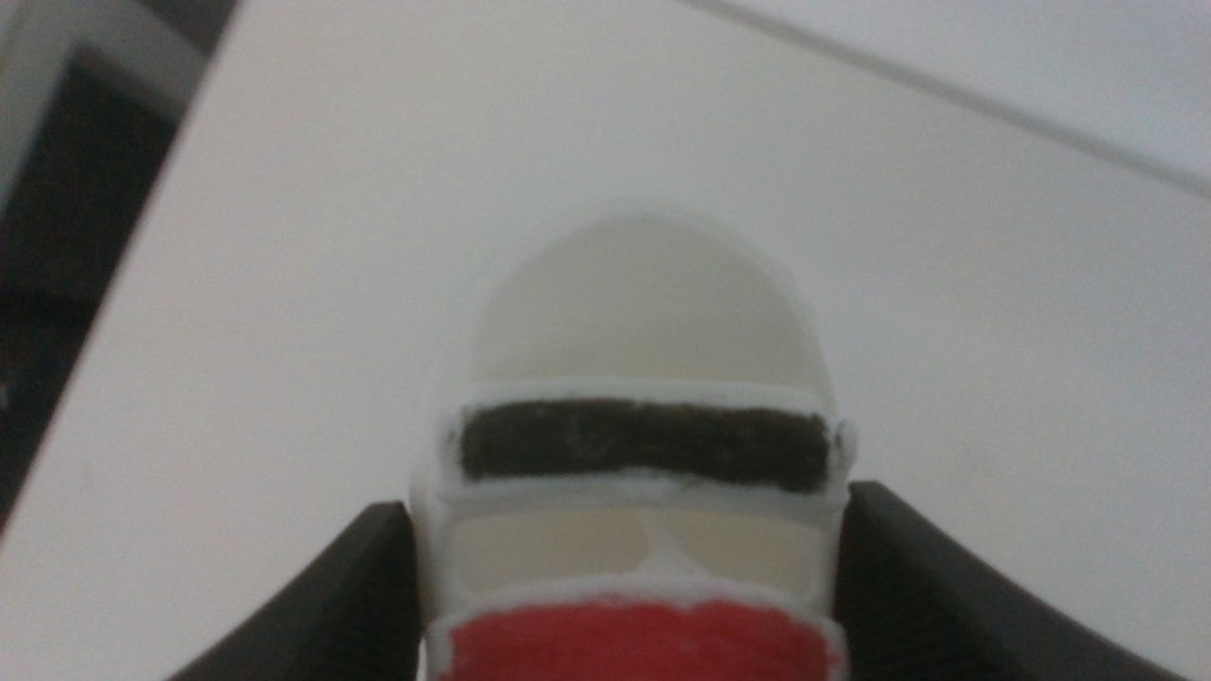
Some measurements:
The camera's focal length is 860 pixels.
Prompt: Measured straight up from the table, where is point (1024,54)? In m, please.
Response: It's 0.022 m up.

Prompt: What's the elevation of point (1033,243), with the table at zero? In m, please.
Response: It's 0.000 m up.

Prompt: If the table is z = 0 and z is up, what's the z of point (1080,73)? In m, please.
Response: It's 0.022 m up.

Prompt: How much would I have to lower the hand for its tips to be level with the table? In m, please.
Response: The tips are 0.171 m up.

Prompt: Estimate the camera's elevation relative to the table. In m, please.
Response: It's 0.293 m up.

